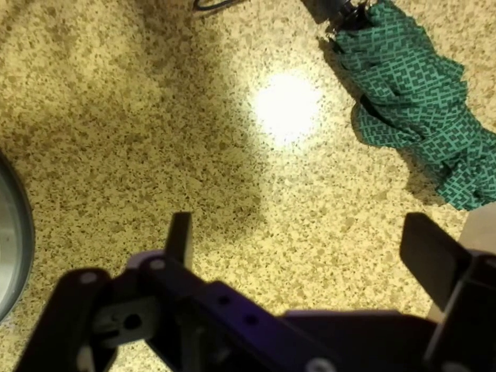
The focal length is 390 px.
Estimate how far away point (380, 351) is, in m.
0.085
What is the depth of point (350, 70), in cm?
34.4
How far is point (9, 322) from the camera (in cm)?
39.4
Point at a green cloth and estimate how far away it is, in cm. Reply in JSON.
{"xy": [425, 100], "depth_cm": 31.9}
